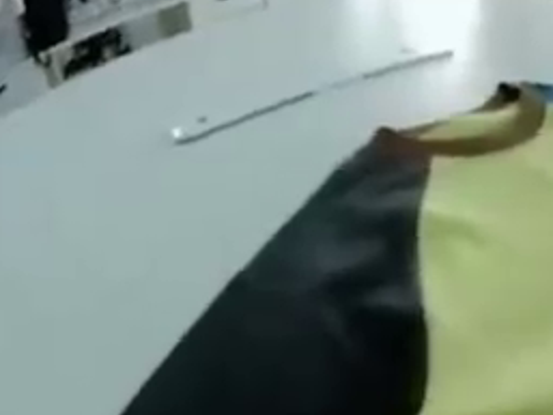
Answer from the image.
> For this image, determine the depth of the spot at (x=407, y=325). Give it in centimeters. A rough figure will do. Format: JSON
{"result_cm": 16}
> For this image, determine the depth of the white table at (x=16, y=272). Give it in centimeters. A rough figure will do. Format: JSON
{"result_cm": 28}
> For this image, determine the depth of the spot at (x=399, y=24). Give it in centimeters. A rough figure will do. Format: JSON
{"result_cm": 58}
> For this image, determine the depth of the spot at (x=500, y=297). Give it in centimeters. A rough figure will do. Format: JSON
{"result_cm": 16}
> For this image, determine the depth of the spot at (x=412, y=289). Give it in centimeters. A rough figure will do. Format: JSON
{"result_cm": 17}
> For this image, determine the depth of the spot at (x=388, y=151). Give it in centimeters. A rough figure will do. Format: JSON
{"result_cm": 27}
